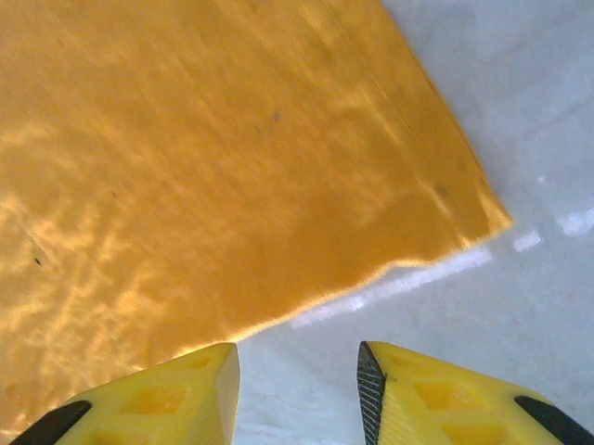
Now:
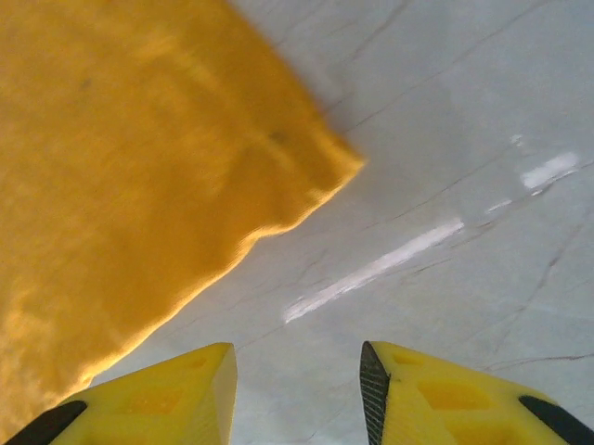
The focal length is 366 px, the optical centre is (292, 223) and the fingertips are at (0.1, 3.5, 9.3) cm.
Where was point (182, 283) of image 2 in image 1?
[306, 292]
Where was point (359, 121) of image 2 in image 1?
[518, 189]
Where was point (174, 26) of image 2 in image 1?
[378, 87]
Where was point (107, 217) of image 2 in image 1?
[253, 226]
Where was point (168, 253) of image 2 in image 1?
[301, 265]
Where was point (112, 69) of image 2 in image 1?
[306, 108]
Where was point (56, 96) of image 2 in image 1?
[243, 121]
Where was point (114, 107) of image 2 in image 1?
[296, 139]
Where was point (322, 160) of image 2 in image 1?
[477, 214]
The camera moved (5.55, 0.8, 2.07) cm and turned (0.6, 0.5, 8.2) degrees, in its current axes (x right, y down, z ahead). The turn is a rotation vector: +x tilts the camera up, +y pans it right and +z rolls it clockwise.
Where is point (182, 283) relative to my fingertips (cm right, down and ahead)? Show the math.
Match in image 1: (306, 292)
Lens distortion: small
Corrected for the turn = (306, 292) rotated by (-0.6, -0.5, -8.2) degrees = (313, 293)
Disparity in x = 313 - 182 = 131 px
Pixels from centre = 313 - 292 = 21 px
Depth = (focal length × move right - pixels from centre × move ahead) / disparity = (366 × 5.55 - 21 × 2.07) / 131 = (2031.3 - 43.47) / 131 = 1987.83 / 131 = 15.2 cm
Right of the camera = (x - centre x) × depth / focal length = (182 - 292) × 15.2 / 366 = -4.6 cm
Down from the camera = (y - centre y) × depth / focal length = (283 - 223) × 15.2 / 366 = 2.5 cm
Offset = (right, down, depth) - fingertips = (-4.6, 2.5, 15.2) - (0.1, 3.5, 9.3) = (-4.7, -1.0, 5.9) cm
Would the fingertips close on that exact spot? no
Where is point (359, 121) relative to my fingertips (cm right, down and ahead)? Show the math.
Match in image 1: (518, 189)
Lens distortion: small
Corrected for the turn = (518, 189) rotated by (-0.6, -0.5, -8.2) degrees = (506, 162)
Disparity in x = 506 - 359 = 147 px
Pixels from centre = 506 - 292 = 214 px
Depth = (focal length × move right - pixels from centre × move ahead) / disparity = (366 × 5.55 - 214 × 2.07) / 147 = (2031.3 - 442.98) / 147 = 1588.32 / 147 = 10.8 cm
Right of the camera = (x - centre x) × depth / focal length = (359 - 292) × 10.8 / 366 = 2.0 cm
Down from the camera = (y - centre y) × depth / focal length = (121 - 223) × 10.8 / 366 = -3.0 cm
Offset = (right, down, depth) - fingertips = (2.0, -3.0, 10.8) - (0.1, 3.5, 9.3) = (1.9, -6.5, 1.5) cm
Would the fingertips close on that exact spot? no
